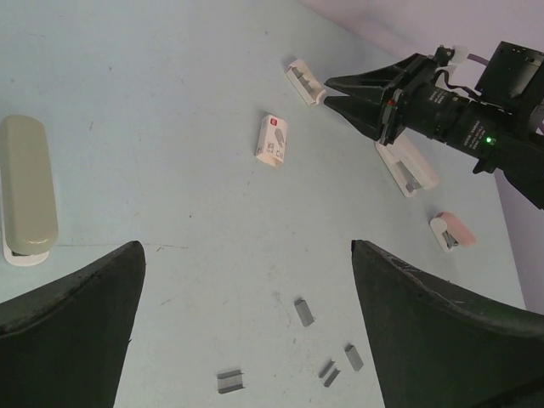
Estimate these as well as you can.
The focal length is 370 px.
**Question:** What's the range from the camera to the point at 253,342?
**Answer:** That's 0.362 m.

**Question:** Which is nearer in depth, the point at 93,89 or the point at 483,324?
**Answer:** The point at 483,324 is closer to the camera.

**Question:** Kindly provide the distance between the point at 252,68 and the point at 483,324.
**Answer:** About 0.445 m apart.

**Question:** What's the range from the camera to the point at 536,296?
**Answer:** 0.759 m or so.

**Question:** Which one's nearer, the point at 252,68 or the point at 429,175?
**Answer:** It looks like the point at 252,68 is nearer.

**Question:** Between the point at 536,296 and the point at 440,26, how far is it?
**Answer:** The distance is about 0.561 m.

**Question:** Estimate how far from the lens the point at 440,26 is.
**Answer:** Close to 0.630 m.

